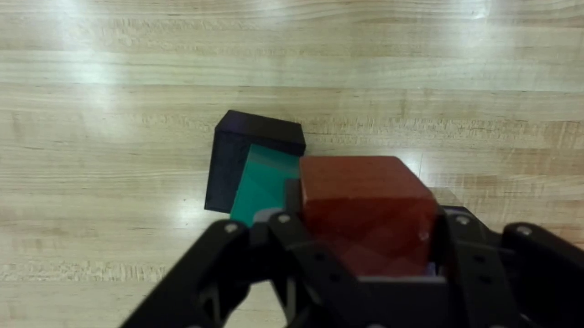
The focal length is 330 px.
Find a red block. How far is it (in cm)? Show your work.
Position in the image: (365, 191)
Edge pixels: (302, 216), (435, 216)
Size in pixels = 435 - 302 = 133 px
True size ~ 5.2 cm
Distance = focal length * true size / size in pixels = 330 * 5.2 / 133 = 12.9 cm
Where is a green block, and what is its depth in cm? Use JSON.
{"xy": [265, 178], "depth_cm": 20.0}
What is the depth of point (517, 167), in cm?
31.9
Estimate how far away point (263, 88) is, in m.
0.292
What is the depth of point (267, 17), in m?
0.273
